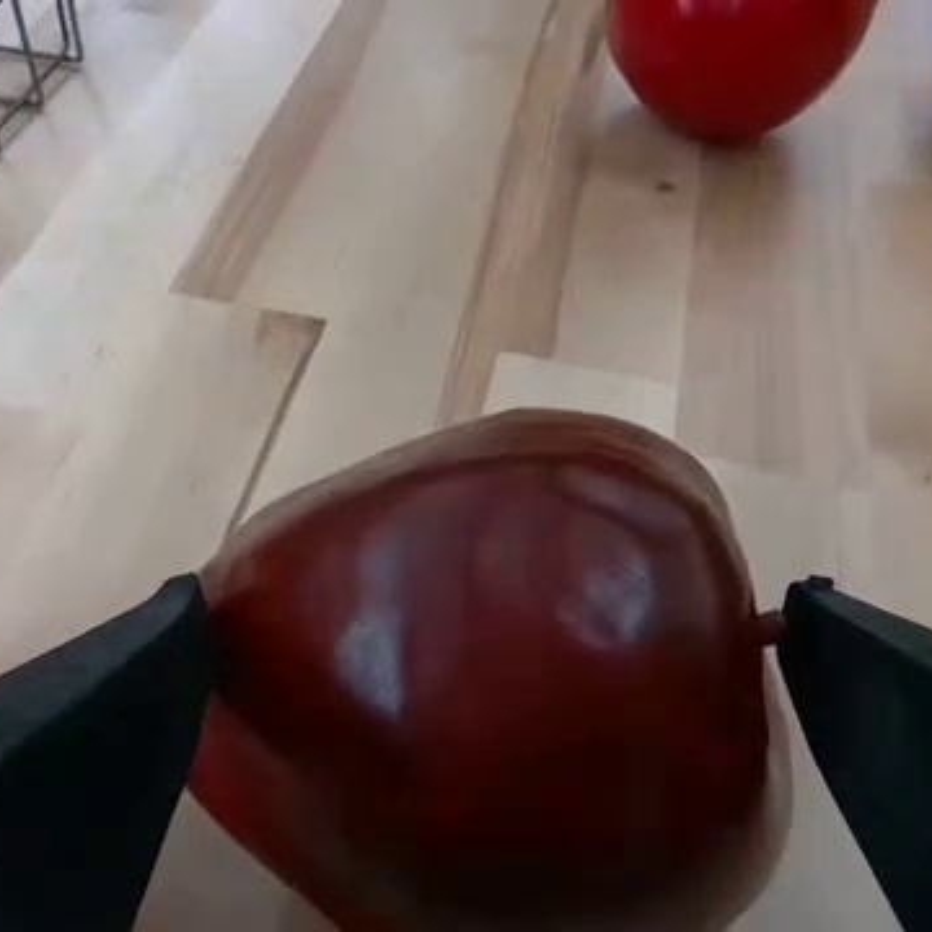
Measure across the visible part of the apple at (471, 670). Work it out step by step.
True size ≈ 6.7 cm
Edge pixels: (216, 670), (770, 670)
Apparent size = 770 - 216 = 554 px
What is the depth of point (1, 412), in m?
0.194
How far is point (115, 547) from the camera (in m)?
0.175
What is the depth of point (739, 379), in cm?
20.0
